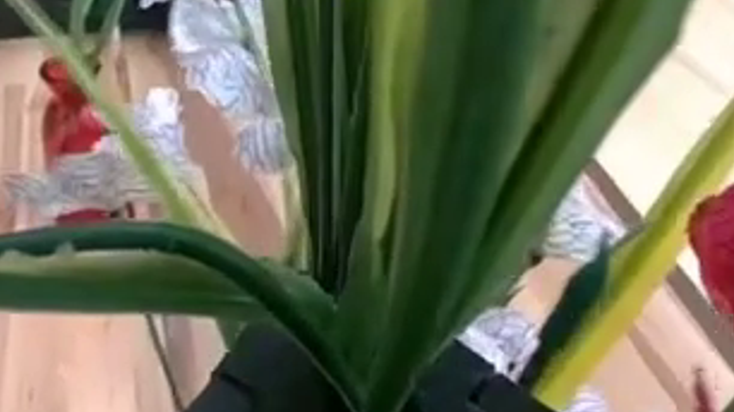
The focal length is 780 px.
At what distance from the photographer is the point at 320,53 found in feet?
0.30

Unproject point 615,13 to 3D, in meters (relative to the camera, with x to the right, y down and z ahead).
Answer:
(0.025, -0.020, 0.081)

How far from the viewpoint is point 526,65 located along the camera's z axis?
0.08 metres

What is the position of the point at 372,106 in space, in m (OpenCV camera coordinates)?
(0.000, -0.012, 0.090)

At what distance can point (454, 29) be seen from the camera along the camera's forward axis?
7.8 centimetres

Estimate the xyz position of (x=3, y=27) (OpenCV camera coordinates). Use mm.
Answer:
(-337, -166, 677)

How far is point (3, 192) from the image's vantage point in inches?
20.40

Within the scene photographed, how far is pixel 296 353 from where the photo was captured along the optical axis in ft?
0.26

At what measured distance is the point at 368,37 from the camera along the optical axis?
0.295ft

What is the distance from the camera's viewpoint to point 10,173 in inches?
20.95

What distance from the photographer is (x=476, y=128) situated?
8.0cm

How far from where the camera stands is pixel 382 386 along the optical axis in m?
0.08
